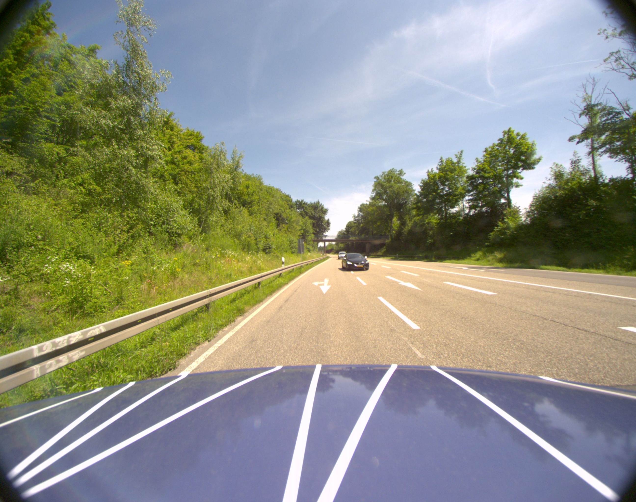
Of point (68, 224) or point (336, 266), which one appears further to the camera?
point (336, 266)

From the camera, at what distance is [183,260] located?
439 inches

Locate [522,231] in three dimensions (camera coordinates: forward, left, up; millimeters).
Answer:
(21938, -19916, 2131)

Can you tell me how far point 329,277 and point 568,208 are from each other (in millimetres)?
19820

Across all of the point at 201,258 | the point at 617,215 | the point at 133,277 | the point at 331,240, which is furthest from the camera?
the point at 331,240

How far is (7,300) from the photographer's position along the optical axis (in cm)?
467

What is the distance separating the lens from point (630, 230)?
545 inches

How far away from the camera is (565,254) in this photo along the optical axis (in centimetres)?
1734

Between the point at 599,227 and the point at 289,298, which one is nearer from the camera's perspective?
the point at 289,298

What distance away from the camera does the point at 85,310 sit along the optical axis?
5.53 metres

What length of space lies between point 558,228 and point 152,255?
1123 inches

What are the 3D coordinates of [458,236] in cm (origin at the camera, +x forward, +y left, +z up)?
(3125, -1949, 237)

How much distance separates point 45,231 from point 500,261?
30248 mm

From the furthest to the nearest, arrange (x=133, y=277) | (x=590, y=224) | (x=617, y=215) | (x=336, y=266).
(x=336, y=266) > (x=590, y=224) > (x=617, y=215) > (x=133, y=277)

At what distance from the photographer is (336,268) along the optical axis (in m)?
22.1

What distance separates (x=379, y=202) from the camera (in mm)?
50721

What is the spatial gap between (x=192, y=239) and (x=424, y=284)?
45.4 ft

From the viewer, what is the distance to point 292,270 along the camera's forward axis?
670 inches

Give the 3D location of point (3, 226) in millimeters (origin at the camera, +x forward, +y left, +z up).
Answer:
(5820, 8224, 698)

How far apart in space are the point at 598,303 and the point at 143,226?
56.3ft

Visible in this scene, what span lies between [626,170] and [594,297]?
63.7ft

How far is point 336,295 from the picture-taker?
27.7 feet

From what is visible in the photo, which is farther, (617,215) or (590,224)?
(590,224)
